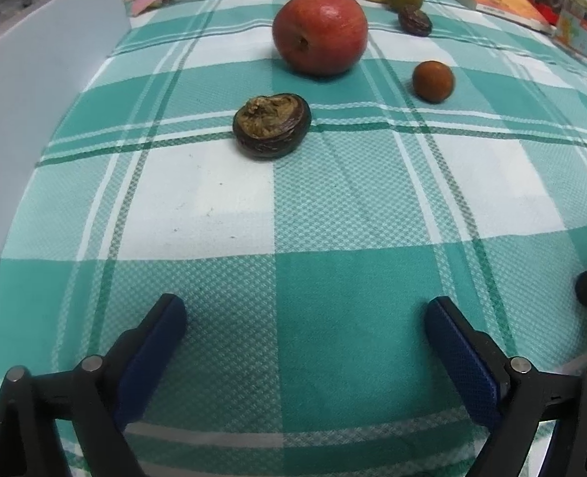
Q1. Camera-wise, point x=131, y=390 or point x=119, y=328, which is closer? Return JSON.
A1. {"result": "point x=131, y=390"}

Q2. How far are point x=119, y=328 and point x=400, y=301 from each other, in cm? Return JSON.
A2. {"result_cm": 11.5}

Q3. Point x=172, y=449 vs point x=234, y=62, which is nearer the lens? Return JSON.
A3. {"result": "point x=172, y=449"}

